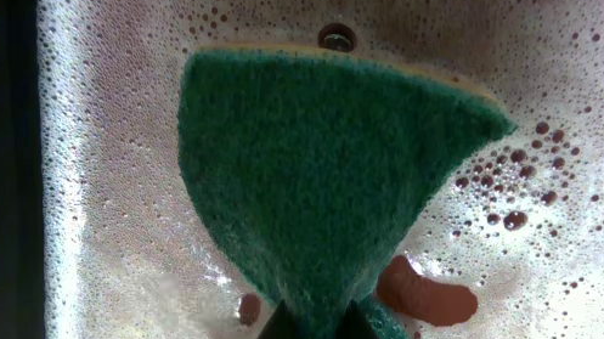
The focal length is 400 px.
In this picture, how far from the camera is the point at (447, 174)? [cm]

9.1 cm

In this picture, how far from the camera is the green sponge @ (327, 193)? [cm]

8.1 cm

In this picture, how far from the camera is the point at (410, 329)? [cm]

10.8 cm

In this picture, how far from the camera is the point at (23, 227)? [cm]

11.0 cm

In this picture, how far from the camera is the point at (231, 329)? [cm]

11.4 cm

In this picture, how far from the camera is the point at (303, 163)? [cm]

8.1 cm

